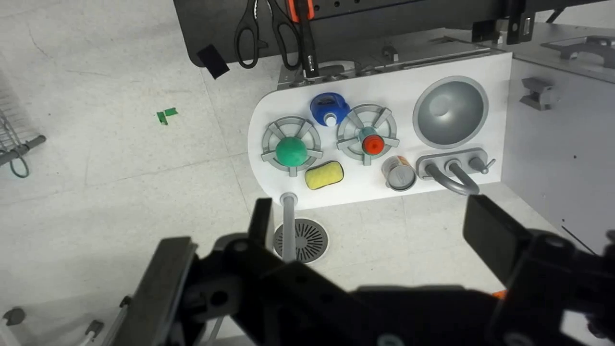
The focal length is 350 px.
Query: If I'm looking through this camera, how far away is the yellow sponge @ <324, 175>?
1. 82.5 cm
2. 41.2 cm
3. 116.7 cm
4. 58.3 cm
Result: 1
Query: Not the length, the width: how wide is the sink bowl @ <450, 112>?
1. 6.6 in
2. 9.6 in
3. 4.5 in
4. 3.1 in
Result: 1
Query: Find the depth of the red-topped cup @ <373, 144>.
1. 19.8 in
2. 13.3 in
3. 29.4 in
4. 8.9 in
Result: 3
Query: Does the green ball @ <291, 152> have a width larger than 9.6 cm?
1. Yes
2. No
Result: 2
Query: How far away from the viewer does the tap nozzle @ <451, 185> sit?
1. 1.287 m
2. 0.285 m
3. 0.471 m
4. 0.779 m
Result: 4
